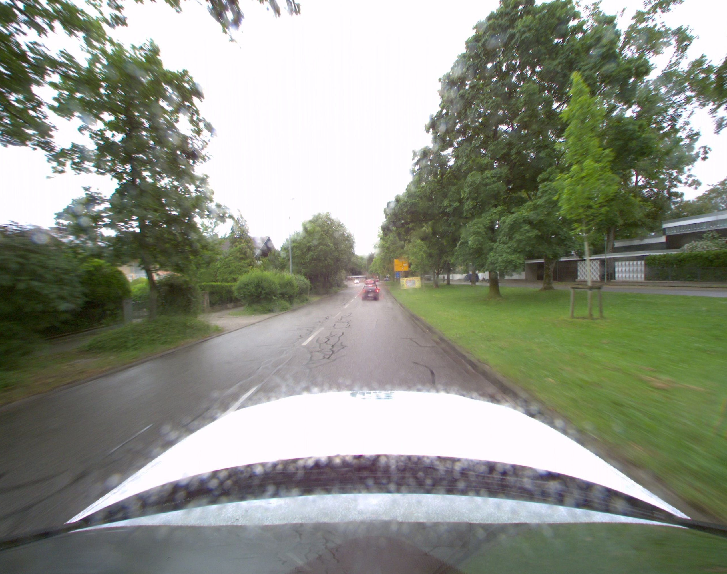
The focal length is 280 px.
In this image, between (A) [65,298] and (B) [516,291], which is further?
(B) [516,291]

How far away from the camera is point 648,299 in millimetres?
12258

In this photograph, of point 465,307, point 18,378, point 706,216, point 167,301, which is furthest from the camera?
point 706,216

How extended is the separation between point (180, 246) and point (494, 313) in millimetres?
11756

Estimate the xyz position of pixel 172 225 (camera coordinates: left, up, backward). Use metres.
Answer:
(6.40, 2.02, -9.42)

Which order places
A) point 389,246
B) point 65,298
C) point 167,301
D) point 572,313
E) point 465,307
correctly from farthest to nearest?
point 389,246 > point 465,307 > point 167,301 > point 572,313 > point 65,298

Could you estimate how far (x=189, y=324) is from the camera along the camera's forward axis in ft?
31.4

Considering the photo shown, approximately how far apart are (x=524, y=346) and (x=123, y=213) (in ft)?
33.1

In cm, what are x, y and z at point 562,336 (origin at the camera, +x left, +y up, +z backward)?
(-471, -115, -647)

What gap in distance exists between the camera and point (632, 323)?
747cm

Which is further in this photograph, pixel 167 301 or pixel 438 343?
pixel 167 301

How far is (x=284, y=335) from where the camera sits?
28.8ft

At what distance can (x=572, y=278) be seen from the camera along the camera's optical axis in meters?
36.5

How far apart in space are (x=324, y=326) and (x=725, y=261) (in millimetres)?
31614

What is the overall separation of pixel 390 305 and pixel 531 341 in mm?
13733

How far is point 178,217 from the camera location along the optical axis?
25.8 feet

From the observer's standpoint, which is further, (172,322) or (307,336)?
(172,322)

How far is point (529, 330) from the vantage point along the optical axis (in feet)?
24.1

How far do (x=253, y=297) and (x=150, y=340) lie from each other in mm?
10047

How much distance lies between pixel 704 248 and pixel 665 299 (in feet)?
75.4

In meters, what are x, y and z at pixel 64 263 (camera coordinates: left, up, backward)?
(6.41, 0.51, -6.06)

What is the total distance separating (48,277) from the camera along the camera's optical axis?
5.48m

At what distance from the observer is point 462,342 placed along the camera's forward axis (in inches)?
251
